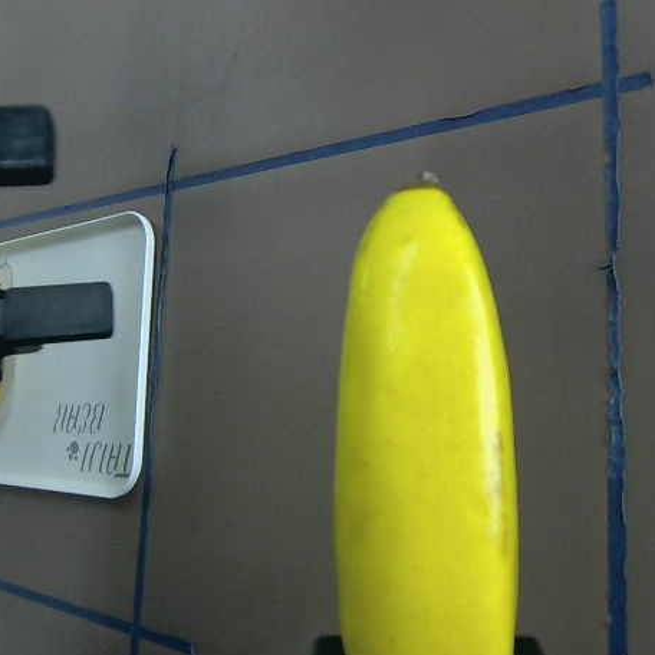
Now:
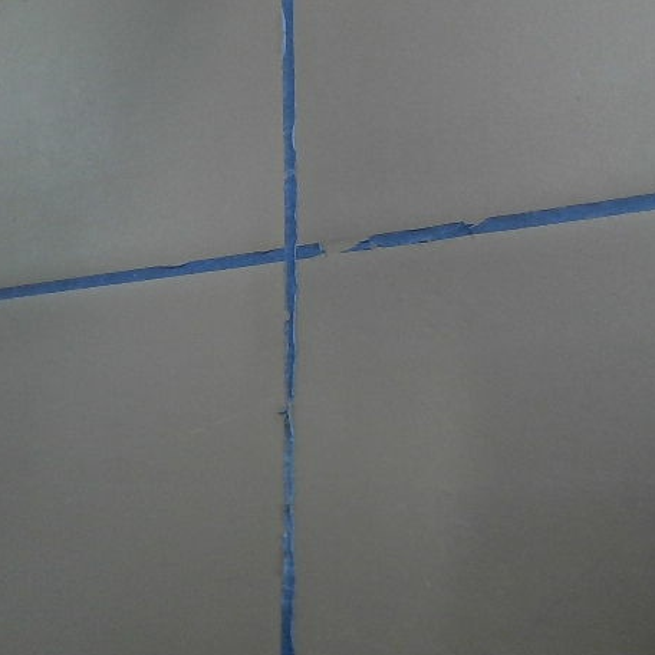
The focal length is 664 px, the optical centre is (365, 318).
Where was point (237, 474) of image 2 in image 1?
[548, 337]
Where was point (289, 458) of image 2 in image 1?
[615, 318]
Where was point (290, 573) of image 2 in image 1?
[619, 444]
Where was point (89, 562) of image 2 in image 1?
hidden
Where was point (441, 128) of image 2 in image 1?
out of view
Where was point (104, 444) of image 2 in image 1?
hidden
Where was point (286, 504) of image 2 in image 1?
[612, 369]
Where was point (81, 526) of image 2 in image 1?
hidden
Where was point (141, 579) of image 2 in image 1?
hidden
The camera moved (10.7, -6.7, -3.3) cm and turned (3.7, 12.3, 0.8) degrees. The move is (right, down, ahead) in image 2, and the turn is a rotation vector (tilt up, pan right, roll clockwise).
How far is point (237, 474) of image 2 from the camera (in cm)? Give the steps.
Same point in image 1: (548, 337)
Lens distortion: small
Without the rotation = (548, 337) rotated by (-3.7, -12.3, -0.8) degrees = (402, 377)
Disparity in x = 402 - 237 = 165 px
Pixels from centre = 402 - 365 = 37 px
Depth = (focal length × move right - pixels from centre × move ahead) / disparity = (664 × 10.7 - 37 × (-3.3)) / 165 = (7104.8 - (-122.1)) / 165 = 7226.9 / 165 = 43.8 cm
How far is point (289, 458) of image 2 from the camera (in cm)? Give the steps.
Same point in image 1: (615, 318)
Lens distortion: small
Without the rotation = (615, 318) rotated by (-3.7, -12.3, -0.8) degrees = (463, 358)
Disparity in x = 463 - 289 = 174 px
Pixels from centre = 463 - 365 = 98 px
Depth = (focal length × move right - pixels from centre × move ahead) / disparity = (664 × 10.7 - 98 × (-3.3)) / 174 = (7104.8 - (-323.4)) / 174 = 7428.2 / 174 = 42.7 cm
